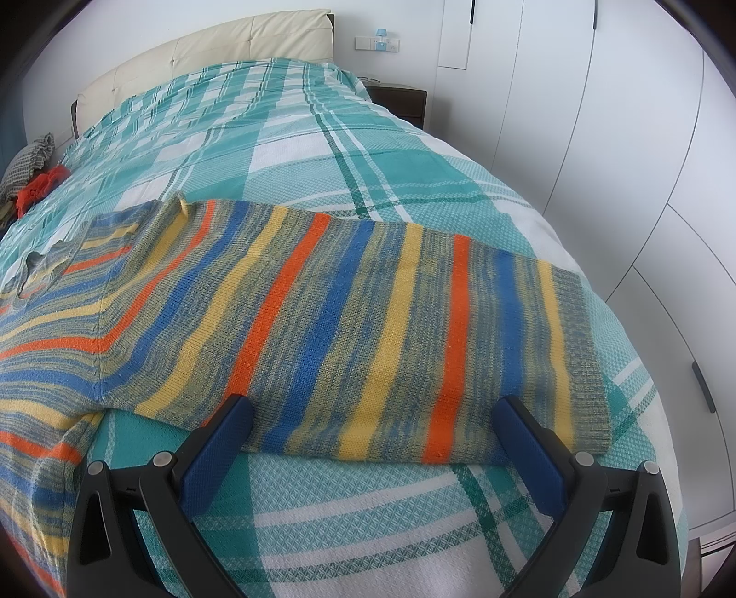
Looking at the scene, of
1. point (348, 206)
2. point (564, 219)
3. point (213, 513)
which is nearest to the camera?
point (213, 513)

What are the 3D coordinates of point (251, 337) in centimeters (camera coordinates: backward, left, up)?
(-10.5, 4.7, -0.8)

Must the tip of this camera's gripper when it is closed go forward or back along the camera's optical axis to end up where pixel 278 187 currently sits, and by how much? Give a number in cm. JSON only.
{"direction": "forward", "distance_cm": 5.5}

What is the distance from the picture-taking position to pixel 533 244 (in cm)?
15.7

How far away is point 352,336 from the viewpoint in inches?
4.23

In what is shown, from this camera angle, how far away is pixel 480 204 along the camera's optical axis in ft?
0.587

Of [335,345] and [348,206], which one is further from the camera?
[348,206]

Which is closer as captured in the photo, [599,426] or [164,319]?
[599,426]

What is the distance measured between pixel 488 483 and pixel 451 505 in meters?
0.015

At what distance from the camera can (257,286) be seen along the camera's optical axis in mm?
123

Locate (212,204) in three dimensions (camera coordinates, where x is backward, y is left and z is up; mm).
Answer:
(-156, 105, 74)

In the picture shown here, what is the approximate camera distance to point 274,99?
631 mm

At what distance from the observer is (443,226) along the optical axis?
0.160m

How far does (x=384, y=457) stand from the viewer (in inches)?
3.34

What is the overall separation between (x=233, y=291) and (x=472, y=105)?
4.688 feet

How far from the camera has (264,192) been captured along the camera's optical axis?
181 millimetres

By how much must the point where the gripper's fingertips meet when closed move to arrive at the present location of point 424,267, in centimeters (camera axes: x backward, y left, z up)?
(-0.4, -2.5, 6.0)

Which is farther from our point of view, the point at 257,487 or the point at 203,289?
the point at 203,289

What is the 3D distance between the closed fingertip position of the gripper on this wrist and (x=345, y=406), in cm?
3.8

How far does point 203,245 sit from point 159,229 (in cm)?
4.8

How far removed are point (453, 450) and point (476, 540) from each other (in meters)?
0.035

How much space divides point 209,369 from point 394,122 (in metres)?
0.373

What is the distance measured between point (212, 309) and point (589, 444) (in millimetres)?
175

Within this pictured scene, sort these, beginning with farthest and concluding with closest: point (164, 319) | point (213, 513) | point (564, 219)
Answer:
point (564, 219)
point (164, 319)
point (213, 513)

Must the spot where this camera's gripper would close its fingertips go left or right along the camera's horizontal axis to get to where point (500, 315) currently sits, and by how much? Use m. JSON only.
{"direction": "right", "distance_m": 0.058}

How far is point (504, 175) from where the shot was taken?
3.203 feet

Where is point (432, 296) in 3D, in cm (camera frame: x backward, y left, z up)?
(-12.5, -2.8, 0.9)
